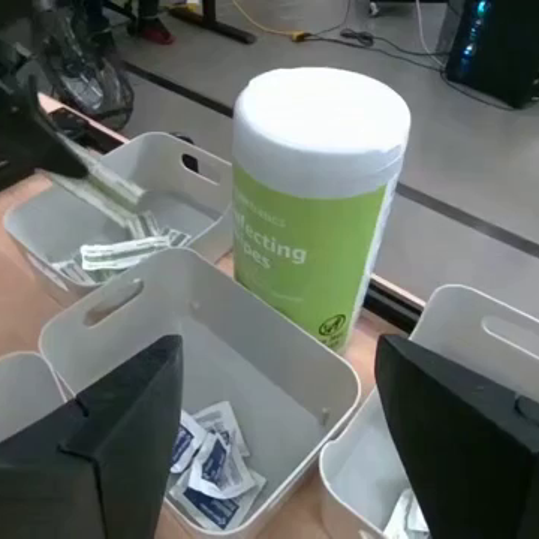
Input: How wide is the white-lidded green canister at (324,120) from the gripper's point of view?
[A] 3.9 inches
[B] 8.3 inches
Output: A
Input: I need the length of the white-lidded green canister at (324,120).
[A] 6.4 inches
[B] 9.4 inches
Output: A
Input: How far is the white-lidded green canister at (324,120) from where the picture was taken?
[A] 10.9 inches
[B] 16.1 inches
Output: A
